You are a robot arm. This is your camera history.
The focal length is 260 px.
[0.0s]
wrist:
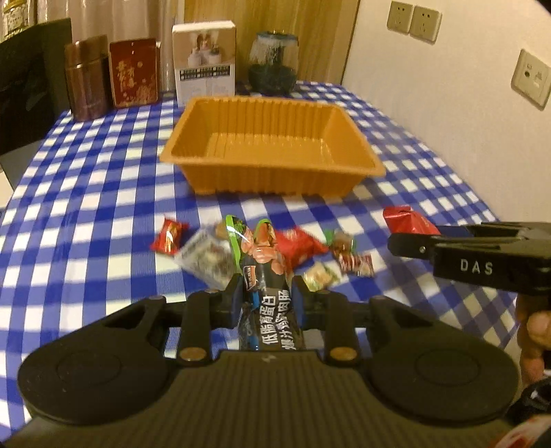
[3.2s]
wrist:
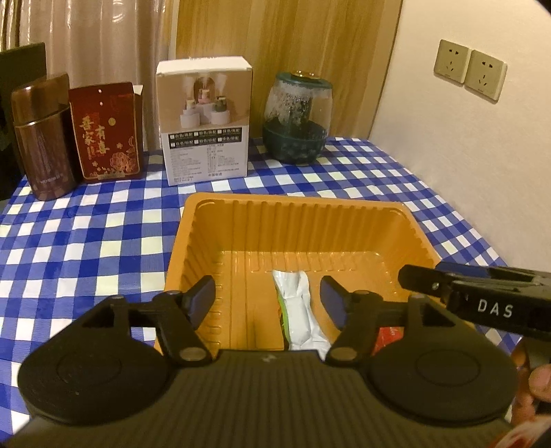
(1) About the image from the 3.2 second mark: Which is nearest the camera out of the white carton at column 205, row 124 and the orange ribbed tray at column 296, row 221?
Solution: The orange ribbed tray is the nearer one.
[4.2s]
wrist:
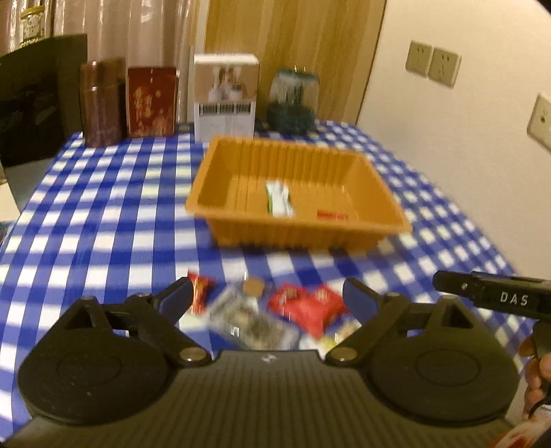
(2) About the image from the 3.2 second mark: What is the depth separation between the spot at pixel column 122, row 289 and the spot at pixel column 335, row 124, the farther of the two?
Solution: The spot at pixel column 335, row 124 is 14.2 inches farther back.
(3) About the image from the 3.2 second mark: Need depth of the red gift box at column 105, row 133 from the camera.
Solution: That's 12.5 inches.
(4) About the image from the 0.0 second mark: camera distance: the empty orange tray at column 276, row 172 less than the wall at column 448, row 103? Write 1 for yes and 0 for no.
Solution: 1
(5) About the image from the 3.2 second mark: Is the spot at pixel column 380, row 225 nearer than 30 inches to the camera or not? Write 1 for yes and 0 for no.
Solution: 1
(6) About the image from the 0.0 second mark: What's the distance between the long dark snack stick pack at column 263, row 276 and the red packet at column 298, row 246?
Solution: ~4.4 inches
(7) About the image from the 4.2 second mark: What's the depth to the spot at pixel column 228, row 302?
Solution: Around 9.2 inches.
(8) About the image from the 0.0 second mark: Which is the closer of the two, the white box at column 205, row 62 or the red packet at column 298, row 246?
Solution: It looks like the red packet is nearer.
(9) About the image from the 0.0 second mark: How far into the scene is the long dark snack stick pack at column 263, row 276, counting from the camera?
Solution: Estimated at 5.8 inches.
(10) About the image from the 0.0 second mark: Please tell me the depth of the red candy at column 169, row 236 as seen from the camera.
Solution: Its depth is about 10.0 inches.
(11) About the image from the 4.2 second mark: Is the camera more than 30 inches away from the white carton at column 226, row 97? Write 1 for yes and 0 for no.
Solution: 0
